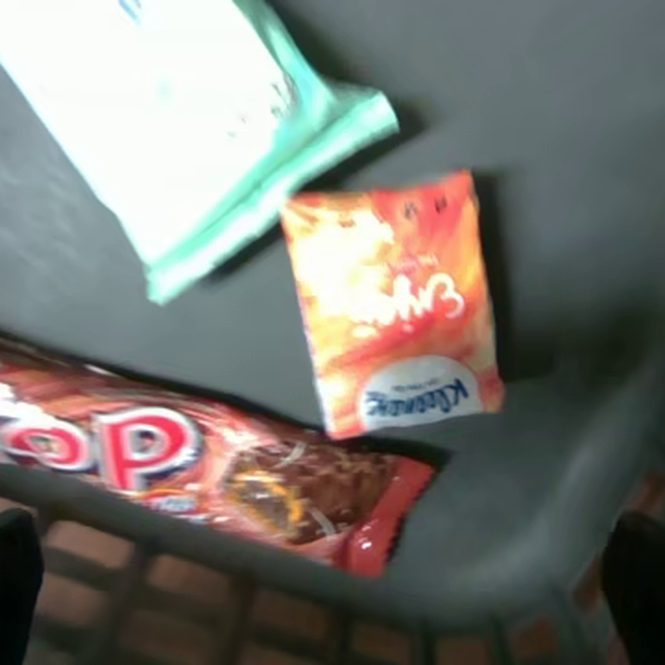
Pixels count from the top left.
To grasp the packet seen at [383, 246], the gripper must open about 5.3 centimeters.
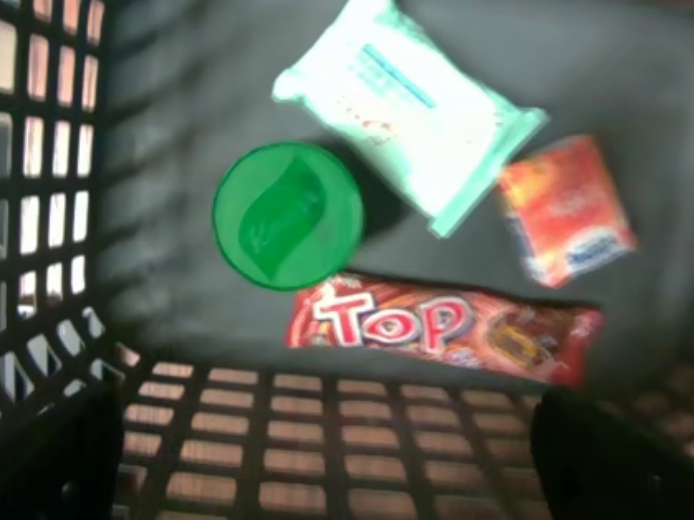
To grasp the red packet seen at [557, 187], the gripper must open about 5.9 centimeters.
